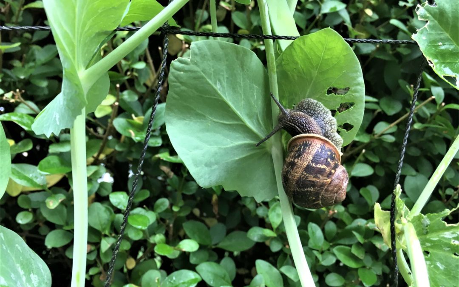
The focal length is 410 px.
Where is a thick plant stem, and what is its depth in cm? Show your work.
Pixel: (80, 199)
Endpoints: (80, 285), (81, 110)
Size in the image = √((81 − 80)² + (285 − 110)²) = 175 px
Physical size ≈ 7.0 cm
Distance from the camera = focal length × physical size / size in the image = 410 × 7.0 / 175 = 16.4 cm
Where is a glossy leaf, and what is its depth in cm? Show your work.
Pixel: (222, 117)
Endpoints: (202, 41), (241, 194)
Size in the image = √((241 − 202)² + (194 − 41)²) = 158 px
Physical size ≈ 7.0 cm
Distance from the camera = focal length × physical size / size in the image = 410 × 7.0 / 158 = 18.2 cm
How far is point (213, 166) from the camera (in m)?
0.185
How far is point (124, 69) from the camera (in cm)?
27.0
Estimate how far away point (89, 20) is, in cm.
15.7
